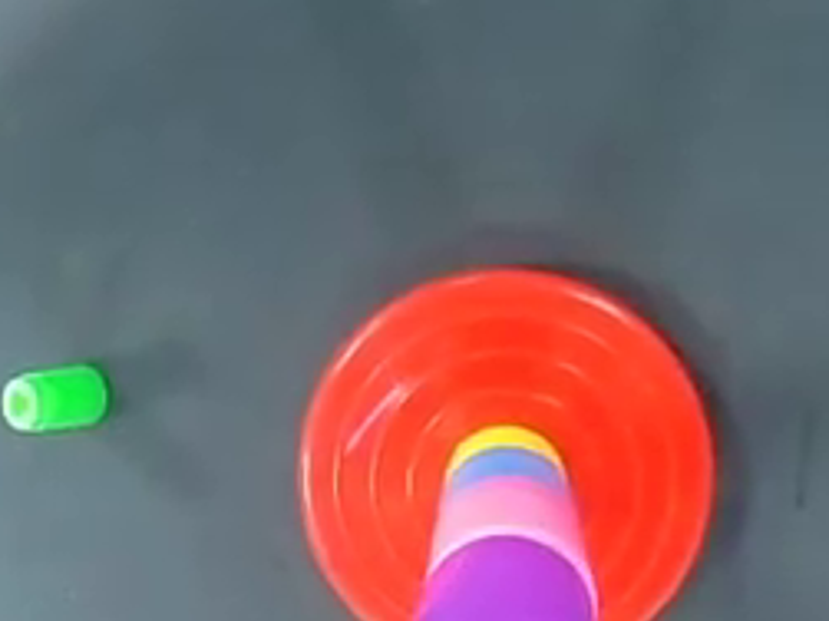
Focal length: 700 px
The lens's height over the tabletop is 11 inches.
